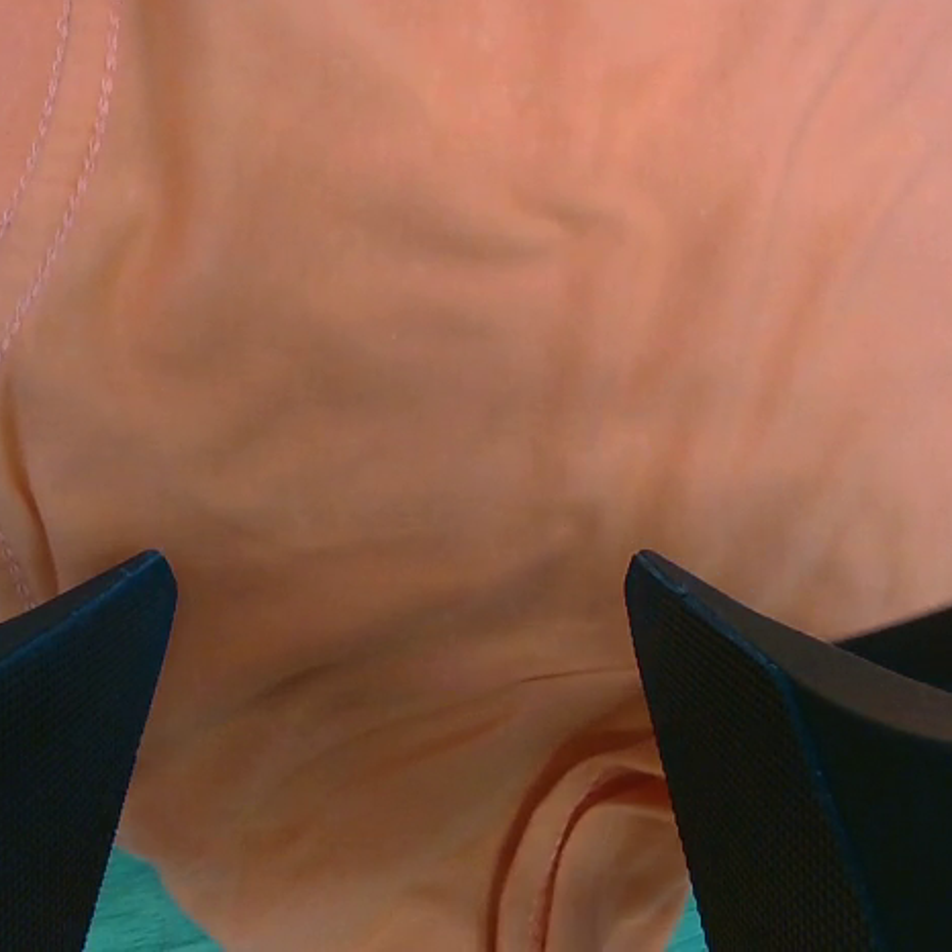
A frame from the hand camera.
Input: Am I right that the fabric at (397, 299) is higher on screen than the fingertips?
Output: Yes.
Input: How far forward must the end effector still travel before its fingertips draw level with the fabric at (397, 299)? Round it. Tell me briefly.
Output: 2 inches ahead.
